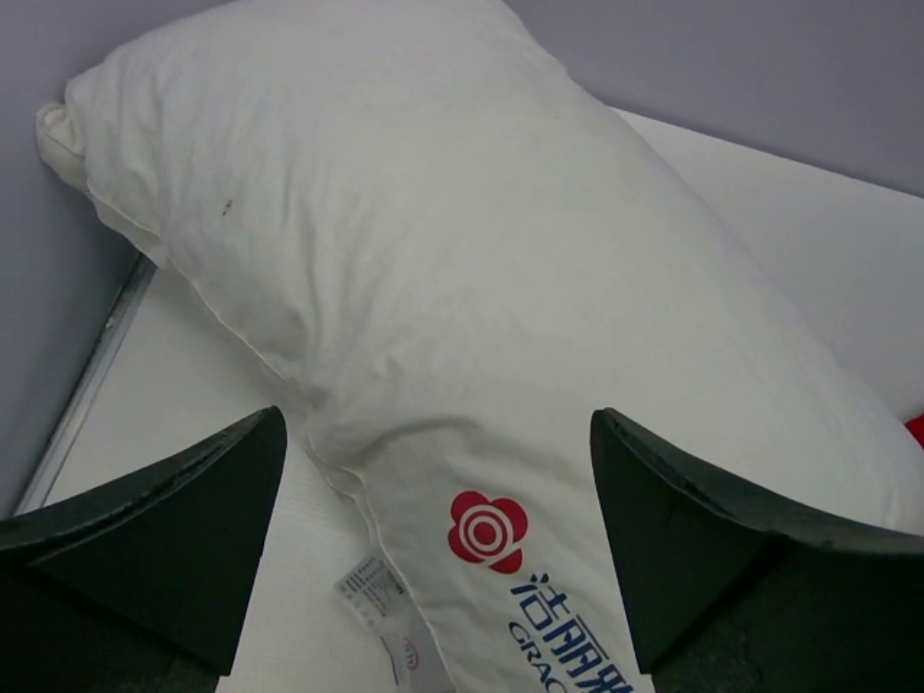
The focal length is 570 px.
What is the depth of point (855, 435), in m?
0.333
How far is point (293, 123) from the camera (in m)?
0.320
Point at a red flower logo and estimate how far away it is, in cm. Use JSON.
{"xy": [487, 530], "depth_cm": 27.6}
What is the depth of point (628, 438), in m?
0.119
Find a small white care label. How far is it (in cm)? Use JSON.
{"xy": [383, 607], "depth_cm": 35.9}
